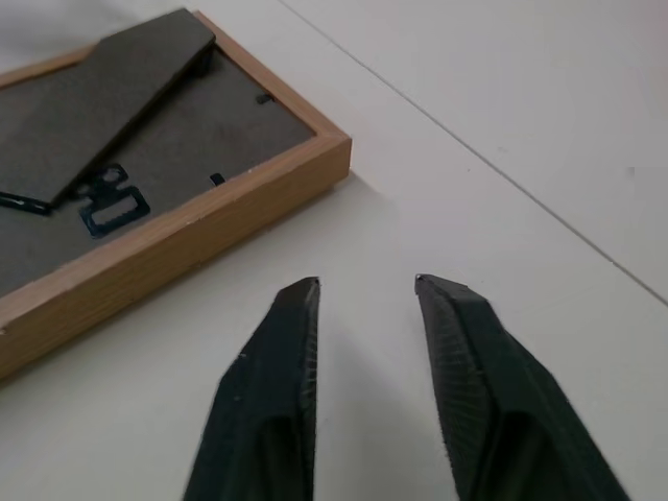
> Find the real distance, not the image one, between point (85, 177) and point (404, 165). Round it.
14 centimeters.
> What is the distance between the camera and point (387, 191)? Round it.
19 centimeters.
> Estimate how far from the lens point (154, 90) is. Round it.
19 centimeters.
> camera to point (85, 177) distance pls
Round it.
16 centimeters.
